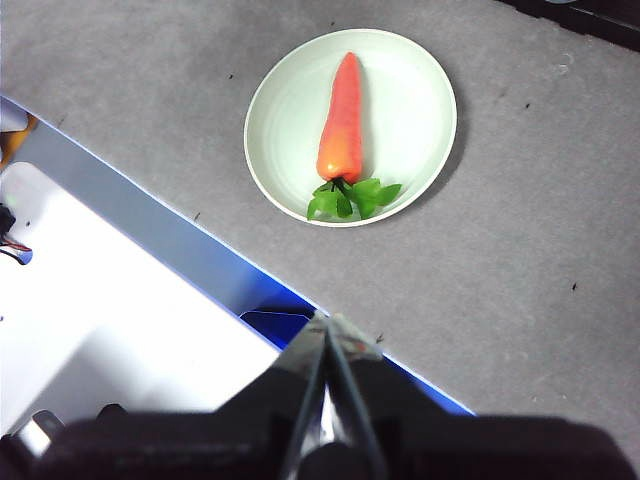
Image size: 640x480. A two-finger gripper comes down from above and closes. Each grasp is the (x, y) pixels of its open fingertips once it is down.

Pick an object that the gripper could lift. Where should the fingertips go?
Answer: [[310, 149], [374, 122]]

